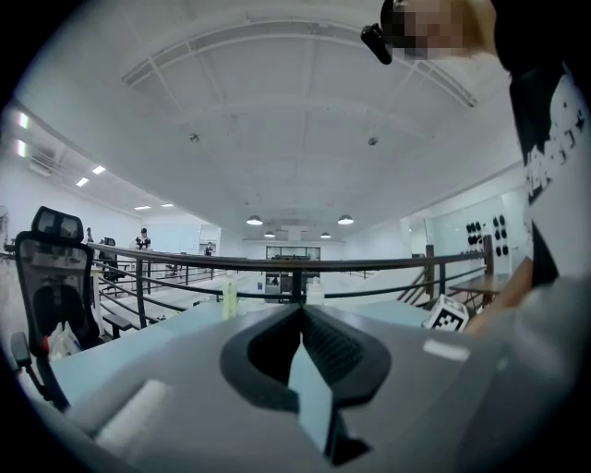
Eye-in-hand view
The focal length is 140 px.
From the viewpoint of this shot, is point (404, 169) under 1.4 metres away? Nope
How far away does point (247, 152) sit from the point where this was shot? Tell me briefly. In camera coordinates, point (247, 152) has a depth of 3.066 metres.
